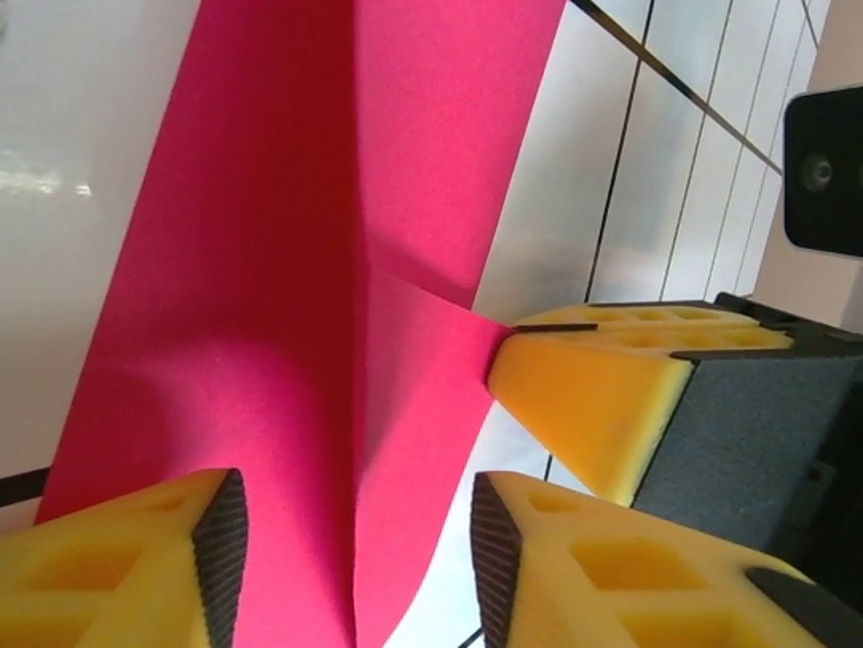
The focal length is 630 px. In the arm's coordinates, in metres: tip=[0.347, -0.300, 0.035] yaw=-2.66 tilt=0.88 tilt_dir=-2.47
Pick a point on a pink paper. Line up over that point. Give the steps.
Pink paper: pixel (279, 337)
Spot straight below the gripper: (252, 440)
Error right in the picture: about 0.007 m
Error up in the picture: about 0.017 m
Picture right, in the arm's axes = (cos(yaw), sin(yaw)) = (cos(-2.66), sin(-2.66)) = (-0.886, -0.463)
Picture up, in the arm's axes = (-sin(yaw), cos(yaw)) = (0.463, -0.886)
Move = error right * picture right + error up * picture up = 0.007 * (-0.886, -0.463) + 0.017 * (0.463, -0.886) = (0.002, -0.018) m
New position = tip + move = (0.347, -0.300) + (0.002, -0.018) = (0.349, -0.318) m
Distance to move = sqrt(0.002^2 + (-0.018)^2) = 0.018 m
Already lined up (within 0.02 m)? 0.018 < 0.02, so yes
